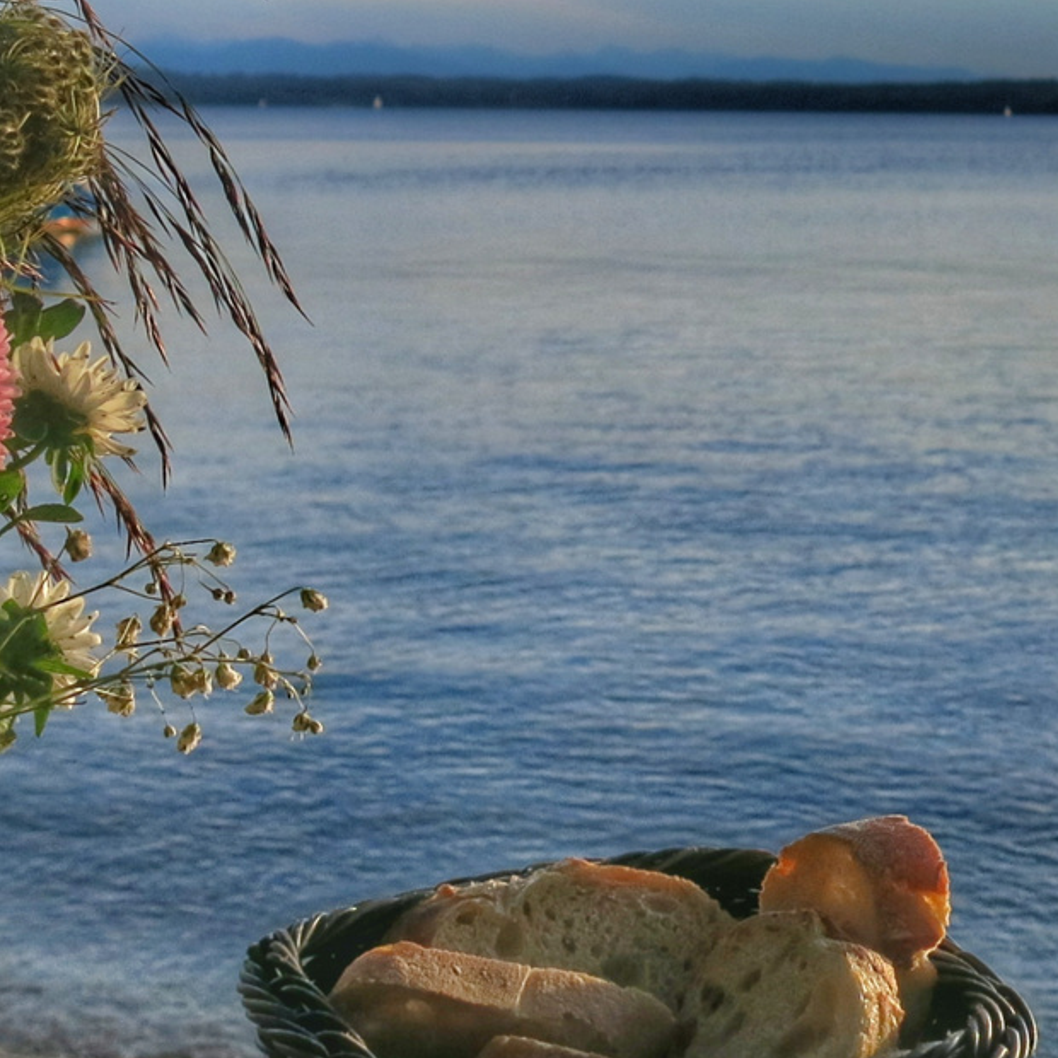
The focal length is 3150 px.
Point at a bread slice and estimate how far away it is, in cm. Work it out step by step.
Pixel: (487, 1005)
Endpoints: (331, 999), (671, 1021)
Apparent span = √((671 - 331)² + (1021 - 999)²) = 341 px
Physical span ≈ 8.6 cm
Depth = focal length × physical span / apparent span = 3150 × 8.6 / 341 = 79.4 cm
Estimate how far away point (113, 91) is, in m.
0.740
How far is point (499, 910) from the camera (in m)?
0.854
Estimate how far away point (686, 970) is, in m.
0.857
